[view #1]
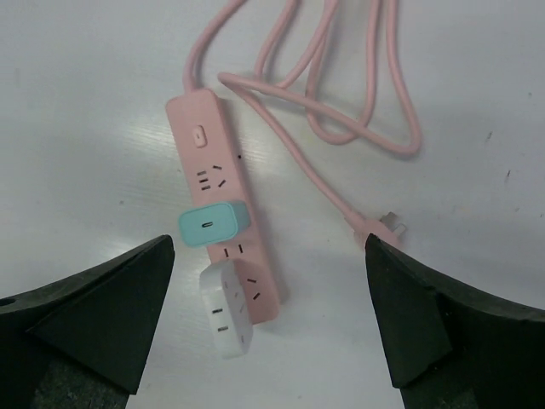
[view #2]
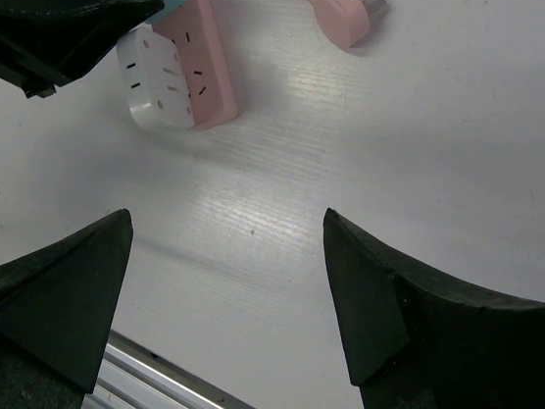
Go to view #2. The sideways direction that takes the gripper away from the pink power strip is right.
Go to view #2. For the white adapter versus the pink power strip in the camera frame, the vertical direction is down.
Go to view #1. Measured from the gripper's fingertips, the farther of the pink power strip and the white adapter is the pink power strip.
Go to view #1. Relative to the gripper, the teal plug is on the left.
